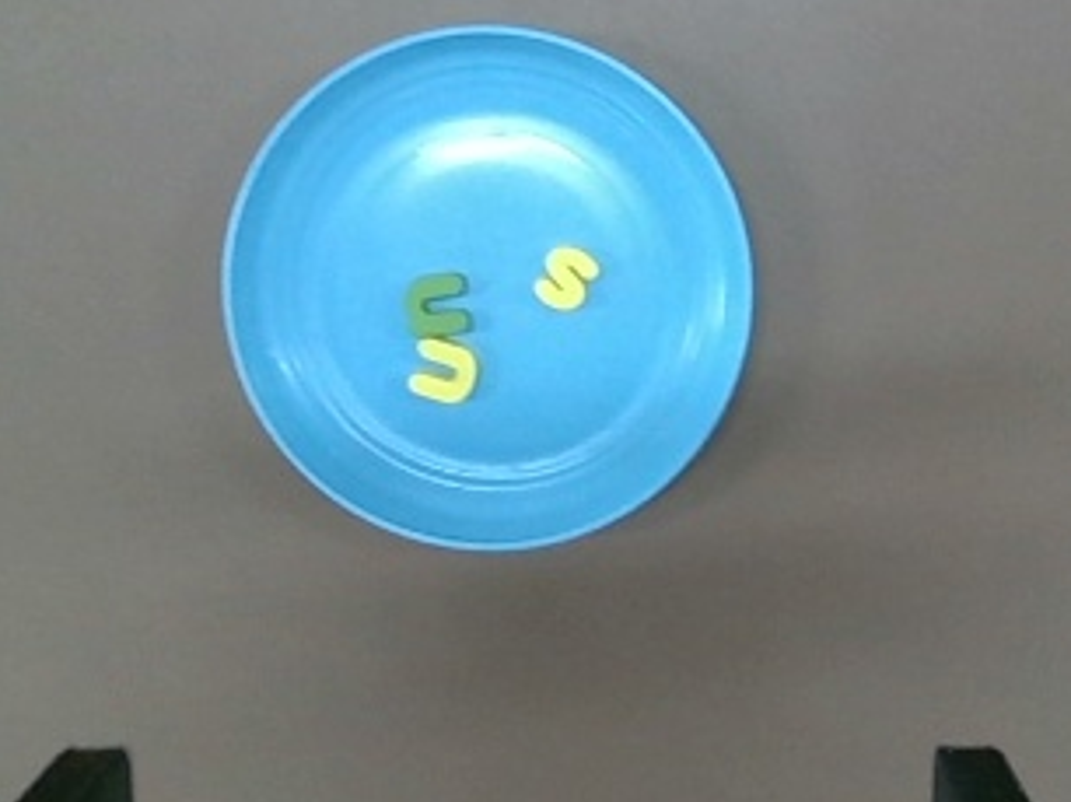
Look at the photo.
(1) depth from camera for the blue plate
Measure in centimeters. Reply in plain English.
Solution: The camera sees the blue plate at a depth of 52.9 cm.
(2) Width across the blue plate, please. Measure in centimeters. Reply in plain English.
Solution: The span of the blue plate from edge to edge is 19.7 cm.
